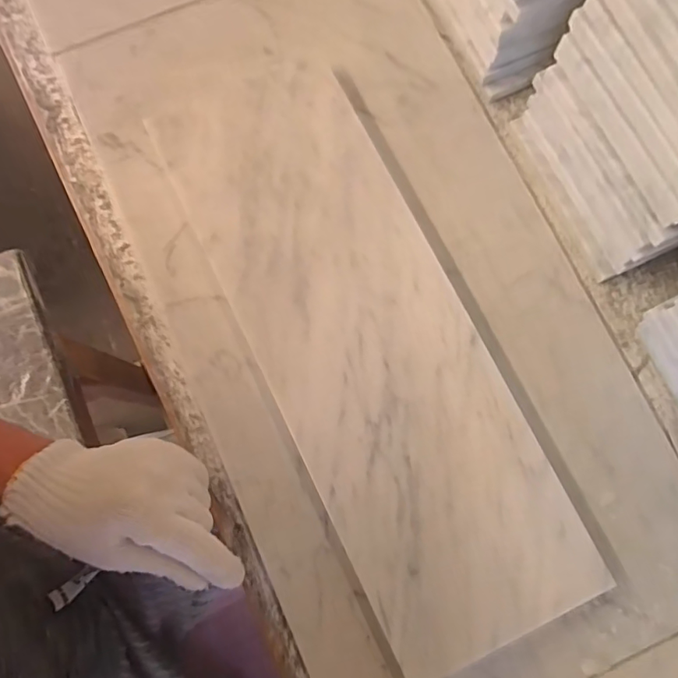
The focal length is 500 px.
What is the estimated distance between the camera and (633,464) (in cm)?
35.5

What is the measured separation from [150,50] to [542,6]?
314 millimetres

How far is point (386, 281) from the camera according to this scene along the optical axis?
37.9 centimetres

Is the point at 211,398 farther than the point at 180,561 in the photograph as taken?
Yes

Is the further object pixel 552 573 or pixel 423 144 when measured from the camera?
pixel 423 144

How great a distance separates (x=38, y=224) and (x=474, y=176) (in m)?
1.294

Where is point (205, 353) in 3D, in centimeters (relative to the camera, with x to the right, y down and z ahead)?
(-10.1, 1.5, 38.2)

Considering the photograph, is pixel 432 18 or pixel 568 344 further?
pixel 432 18

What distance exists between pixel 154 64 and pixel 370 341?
1.013 feet

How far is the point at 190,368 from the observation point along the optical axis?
1.257 ft

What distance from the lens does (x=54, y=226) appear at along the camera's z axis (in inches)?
53.47

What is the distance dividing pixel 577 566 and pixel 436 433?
127 mm

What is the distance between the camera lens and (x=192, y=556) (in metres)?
0.283

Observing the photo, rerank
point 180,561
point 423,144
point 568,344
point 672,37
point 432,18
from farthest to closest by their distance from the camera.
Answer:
1. point 432,18
2. point 423,144
3. point 568,344
4. point 672,37
5. point 180,561

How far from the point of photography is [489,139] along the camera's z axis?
0.442m

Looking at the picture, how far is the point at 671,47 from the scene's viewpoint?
12.83 inches

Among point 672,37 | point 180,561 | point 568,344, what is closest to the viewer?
point 180,561

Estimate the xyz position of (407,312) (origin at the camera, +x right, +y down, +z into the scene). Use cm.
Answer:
(4.9, -1.5, 37.1)

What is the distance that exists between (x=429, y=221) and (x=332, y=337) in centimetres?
13.0

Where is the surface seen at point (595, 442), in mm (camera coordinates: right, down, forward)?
(186, 78, 358)

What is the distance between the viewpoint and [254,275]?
1.246 ft

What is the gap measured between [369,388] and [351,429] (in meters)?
0.032

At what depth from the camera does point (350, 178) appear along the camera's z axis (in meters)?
0.405
